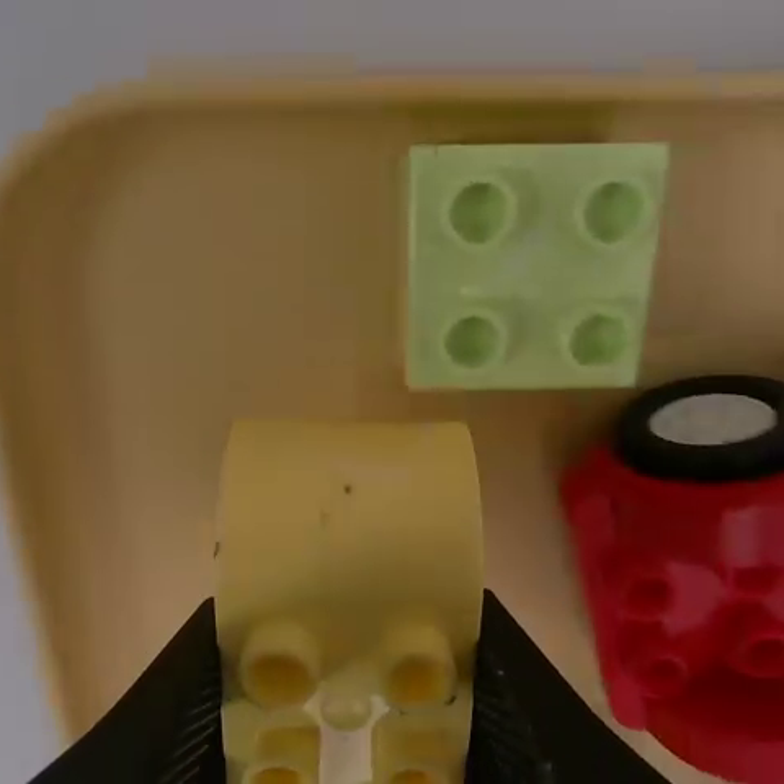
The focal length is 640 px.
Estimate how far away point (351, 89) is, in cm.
8.9
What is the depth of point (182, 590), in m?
0.127
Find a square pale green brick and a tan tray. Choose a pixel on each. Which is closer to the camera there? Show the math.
Square pale green brick: at (531, 236), depth ≈ 8.2 cm
Tan tray: at (187, 252), depth ≈ 10.3 cm
Compare the depths: 8.2 < 10.3
Answer: square pale green brick
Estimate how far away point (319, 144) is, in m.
0.097
